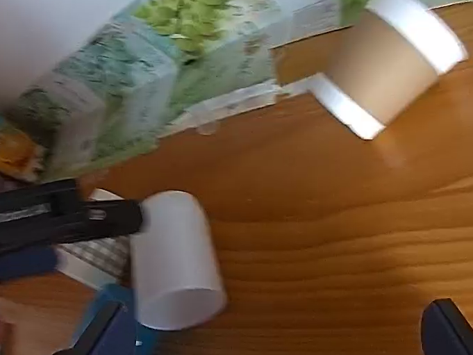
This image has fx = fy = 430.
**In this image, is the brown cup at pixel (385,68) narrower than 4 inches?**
Yes.

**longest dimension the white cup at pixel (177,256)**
4.0 inches.

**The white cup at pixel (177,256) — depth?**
11.0 inches.

